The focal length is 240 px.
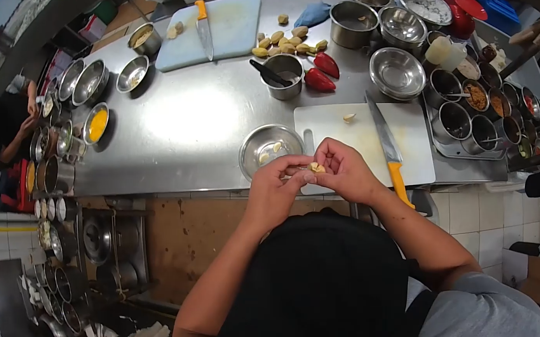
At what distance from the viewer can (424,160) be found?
59.5 cm

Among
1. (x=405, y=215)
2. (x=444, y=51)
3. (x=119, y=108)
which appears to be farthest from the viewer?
(x=119, y=108)

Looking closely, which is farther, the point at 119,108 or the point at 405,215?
the point at 119,108

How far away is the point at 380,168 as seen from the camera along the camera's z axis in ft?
2.031

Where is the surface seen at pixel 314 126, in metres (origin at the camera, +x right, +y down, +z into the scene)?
(0.123, -0.120, 0.658)

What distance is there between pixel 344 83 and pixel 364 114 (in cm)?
12.4

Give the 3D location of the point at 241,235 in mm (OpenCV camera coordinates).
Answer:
(-47, 105, 372)

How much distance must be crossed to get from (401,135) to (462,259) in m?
0.412

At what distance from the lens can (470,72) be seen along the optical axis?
1.825 feet

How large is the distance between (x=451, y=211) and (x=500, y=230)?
59.1 centimetres

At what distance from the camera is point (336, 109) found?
652mm

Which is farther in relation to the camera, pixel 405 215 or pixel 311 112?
pixel 311 112

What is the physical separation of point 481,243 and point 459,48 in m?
1.562

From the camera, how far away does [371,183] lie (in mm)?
390

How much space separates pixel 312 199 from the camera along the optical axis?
1.421 metres

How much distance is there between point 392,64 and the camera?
626 millimetres

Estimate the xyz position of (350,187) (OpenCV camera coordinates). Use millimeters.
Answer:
(131, 31, 378)

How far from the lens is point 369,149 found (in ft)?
2.064

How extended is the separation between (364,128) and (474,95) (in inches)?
16.44

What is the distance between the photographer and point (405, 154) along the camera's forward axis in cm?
60.4

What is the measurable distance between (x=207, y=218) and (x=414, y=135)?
4.540ft

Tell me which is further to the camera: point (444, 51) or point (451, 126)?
point (451, 126)

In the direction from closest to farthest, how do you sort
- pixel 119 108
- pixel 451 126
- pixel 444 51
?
1. pixel 444 51
2. pixel 451 126
3. pixel 119 108
